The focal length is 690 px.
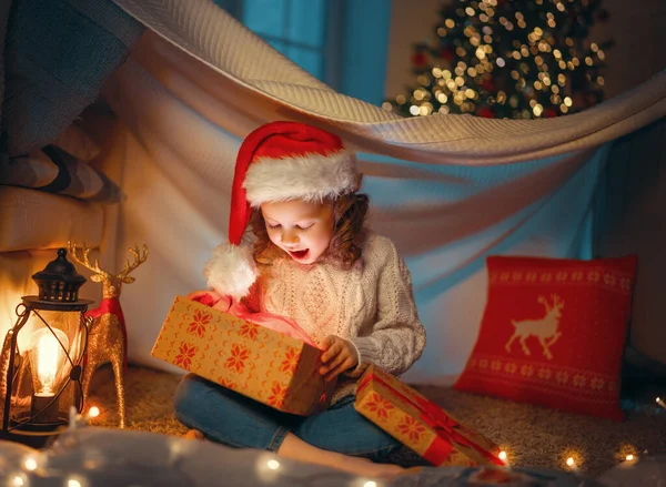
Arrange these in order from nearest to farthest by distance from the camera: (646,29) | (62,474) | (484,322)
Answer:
(62,474), (484,322), (646,29)

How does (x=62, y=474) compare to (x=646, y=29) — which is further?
(x=646, y=29)

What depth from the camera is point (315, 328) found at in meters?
1.29

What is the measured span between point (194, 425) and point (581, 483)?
0.62 metres

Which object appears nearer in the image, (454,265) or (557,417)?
(557,417)

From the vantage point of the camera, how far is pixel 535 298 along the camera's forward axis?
1.76 meters

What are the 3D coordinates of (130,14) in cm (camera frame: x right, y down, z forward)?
(-37, -41, 125)

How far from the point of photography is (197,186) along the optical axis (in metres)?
1.70

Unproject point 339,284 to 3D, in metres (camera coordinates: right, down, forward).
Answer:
(0.01, 0.08, 1.29)

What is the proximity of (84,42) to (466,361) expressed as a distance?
1.27m

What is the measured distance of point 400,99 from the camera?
8.45 feet

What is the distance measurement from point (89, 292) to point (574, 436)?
1158 mm

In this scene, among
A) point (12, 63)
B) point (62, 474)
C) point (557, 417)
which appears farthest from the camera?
point (557, 417)

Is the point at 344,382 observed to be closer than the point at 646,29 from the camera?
Yes

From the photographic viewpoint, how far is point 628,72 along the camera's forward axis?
9.50ft

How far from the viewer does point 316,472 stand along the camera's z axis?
753 mm

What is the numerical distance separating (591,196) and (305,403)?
4.21 feet

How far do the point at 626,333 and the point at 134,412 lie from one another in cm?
114

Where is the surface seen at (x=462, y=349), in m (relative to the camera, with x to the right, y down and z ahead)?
(0.36, 0.30, 1.93)

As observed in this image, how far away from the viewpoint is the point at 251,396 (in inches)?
40.3

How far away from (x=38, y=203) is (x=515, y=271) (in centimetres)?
116

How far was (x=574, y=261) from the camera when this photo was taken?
175 cm

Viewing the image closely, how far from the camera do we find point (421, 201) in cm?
176
